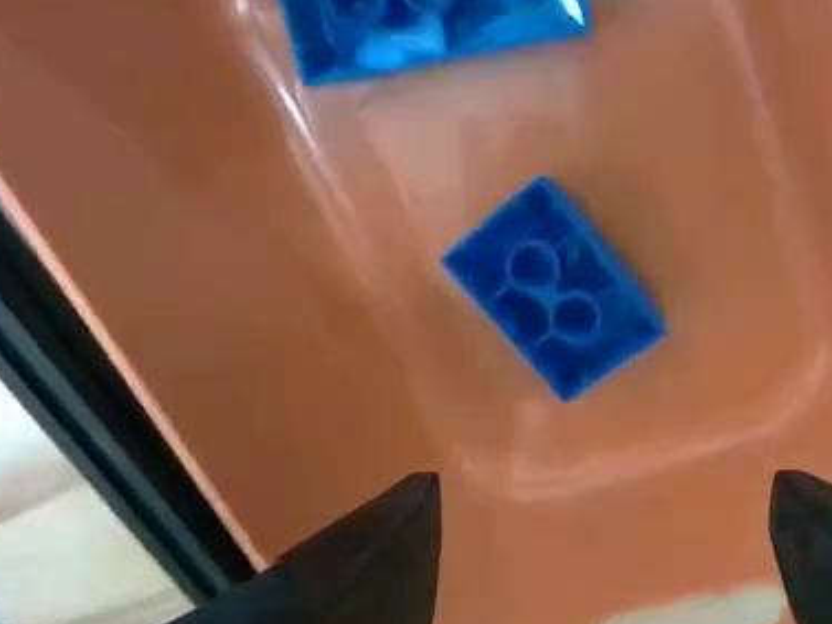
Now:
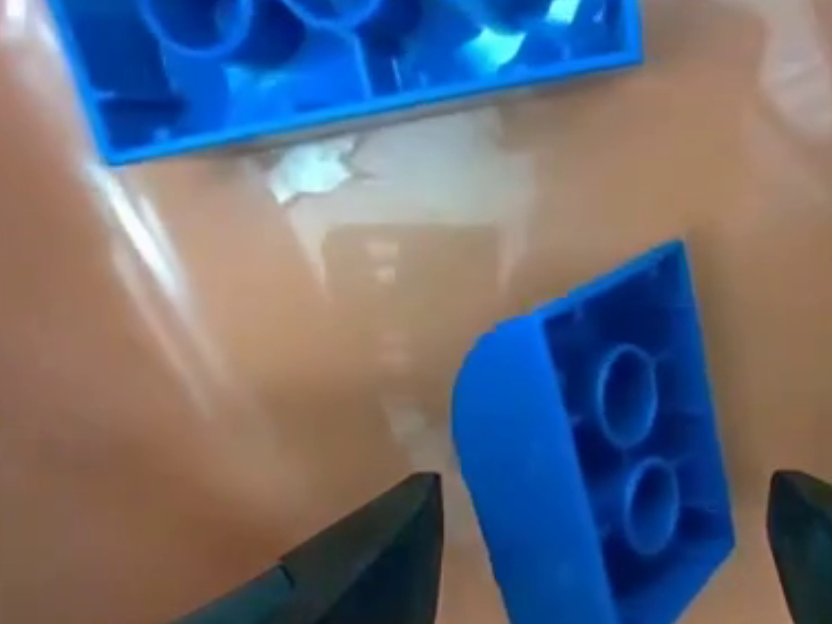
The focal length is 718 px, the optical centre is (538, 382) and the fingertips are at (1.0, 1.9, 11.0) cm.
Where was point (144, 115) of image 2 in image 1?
[322, 58]
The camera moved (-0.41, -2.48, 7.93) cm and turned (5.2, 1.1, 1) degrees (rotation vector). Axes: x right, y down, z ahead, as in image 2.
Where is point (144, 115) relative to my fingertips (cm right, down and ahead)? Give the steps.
In image 1: (322, 58)
Lens distortion: small
Corrected for the turn = (322, 58) rotated by (-5.2, -1.1, -1) degrees = (310, 136)
Disparity in x = 310 - 144 = 166 px
Pixels from centre = 310 - 538 = -228 px
Depth = (focal length × move right - pixels from centre × move ahead) / disparity = (718 × (-0.41) - (-228) × 7.93) / 166 = (-294.38 - (-1808.04)) / 166 = 1513.66 / 166 = 9.1 cm
Right of the camera = (x - centre x) × depth / focal length = (144 - 538) × 9.1 / 718 = -5.0 cm
Down from the camera = (y - centre y) × depth / focal length = (115 - 382) × 9.1 / 718 = -3.4 cm
From the fingertips = (right, down, depth) - fingertips = (-5.0, -3.4, 9.1) - (1.0, 1.9, 11.0) = (-6.0, -5.3, -1.9) cm
Between the fingers? no
